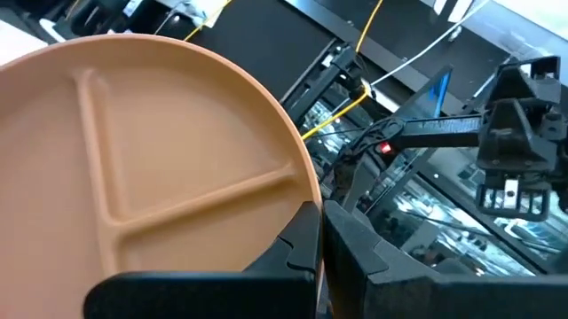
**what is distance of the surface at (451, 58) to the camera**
It's about 3189 millimeters away.

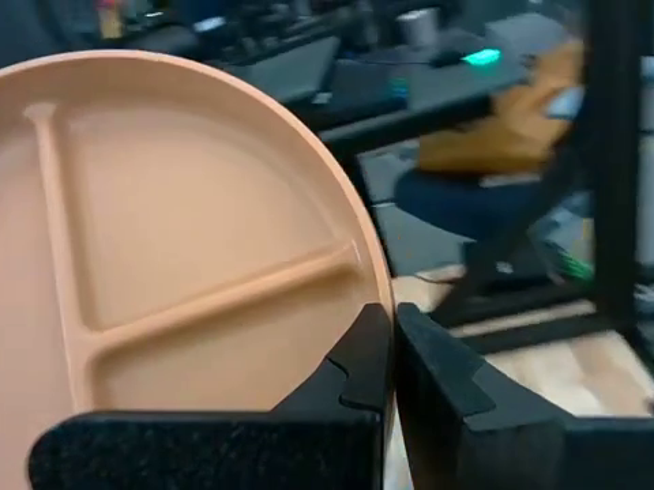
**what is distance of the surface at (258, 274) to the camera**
It's about 135 millimeters away.

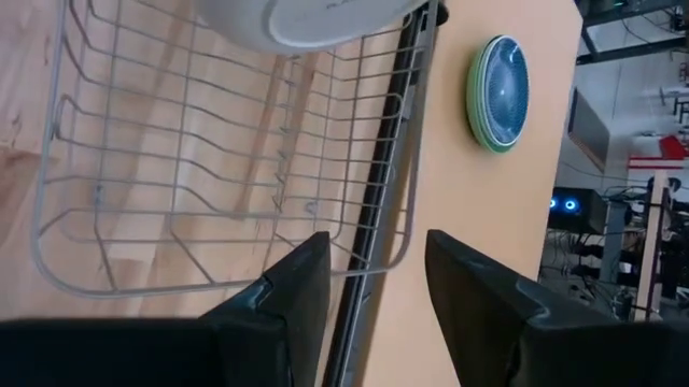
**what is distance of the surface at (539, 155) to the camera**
It's about 1004 millimeters away.

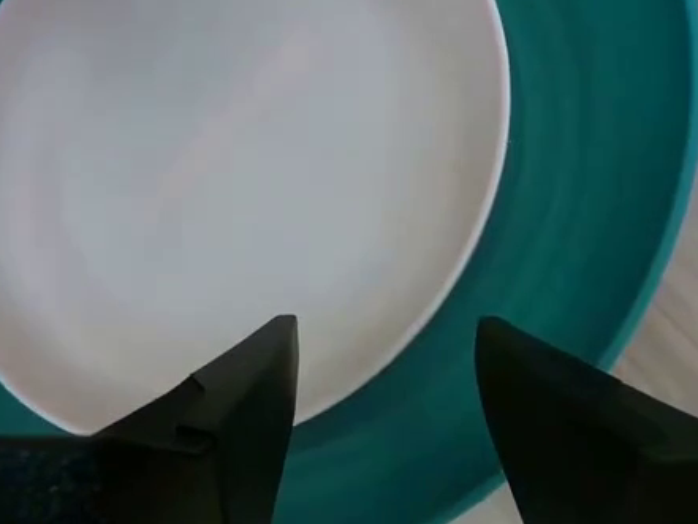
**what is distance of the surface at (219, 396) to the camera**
It's about 71 millimeters away.

